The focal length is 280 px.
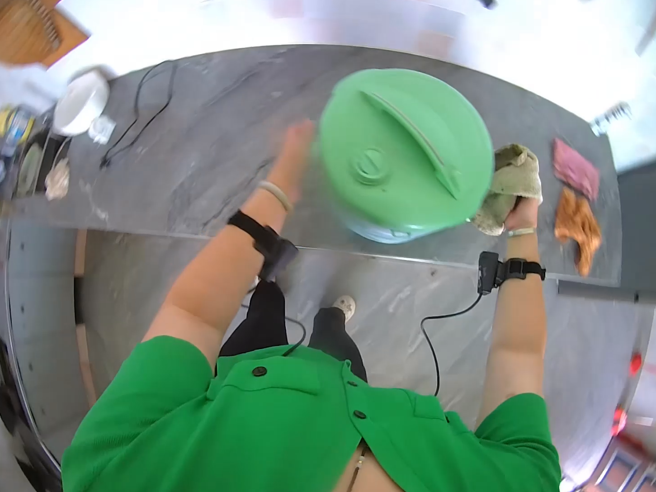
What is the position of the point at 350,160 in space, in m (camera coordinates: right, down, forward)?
(0.030, -0.115, 0.363)

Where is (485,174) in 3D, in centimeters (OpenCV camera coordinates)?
(23.5, -11.1, 36.1)

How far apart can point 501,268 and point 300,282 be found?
3.797ft

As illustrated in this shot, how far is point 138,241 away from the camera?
154.2cm

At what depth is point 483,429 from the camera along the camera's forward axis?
0.224 meters

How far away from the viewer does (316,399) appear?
7.82 inches

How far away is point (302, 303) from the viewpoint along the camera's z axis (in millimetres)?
1464

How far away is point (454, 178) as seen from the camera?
13.79 inches

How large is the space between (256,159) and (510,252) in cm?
60.2

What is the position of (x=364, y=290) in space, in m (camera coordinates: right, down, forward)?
(0.192, 0.235, 1.440)

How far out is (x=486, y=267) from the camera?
1.321ft

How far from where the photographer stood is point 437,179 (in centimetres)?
36.0

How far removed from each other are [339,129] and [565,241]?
75.2cm

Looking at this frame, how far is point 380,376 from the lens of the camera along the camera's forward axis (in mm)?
1394

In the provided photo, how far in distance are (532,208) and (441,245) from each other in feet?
0.855

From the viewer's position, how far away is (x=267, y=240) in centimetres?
37.0

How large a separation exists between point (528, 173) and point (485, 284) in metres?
0.202
